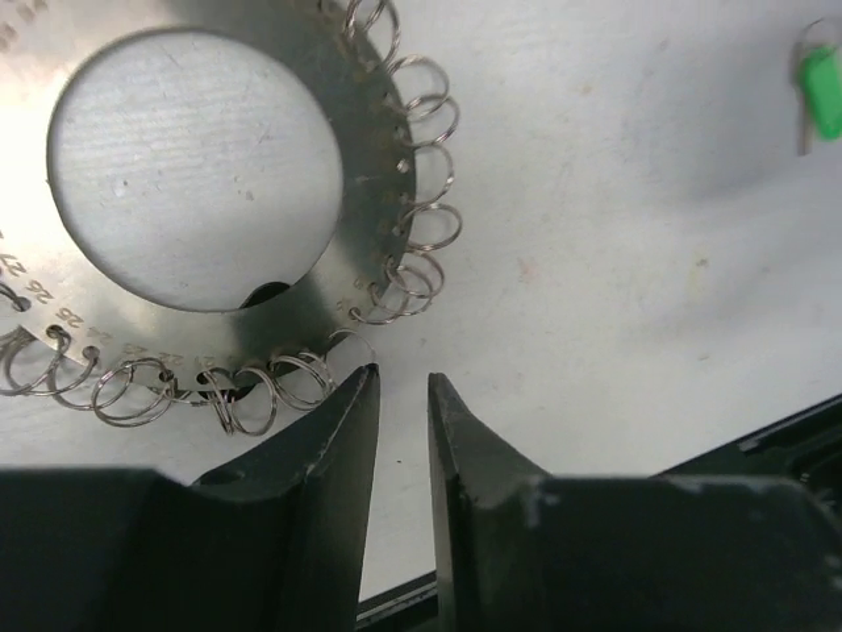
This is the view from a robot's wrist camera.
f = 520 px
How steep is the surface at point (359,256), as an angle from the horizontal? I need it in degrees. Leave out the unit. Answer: 4
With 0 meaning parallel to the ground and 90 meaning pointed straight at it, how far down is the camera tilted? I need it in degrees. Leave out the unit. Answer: 66
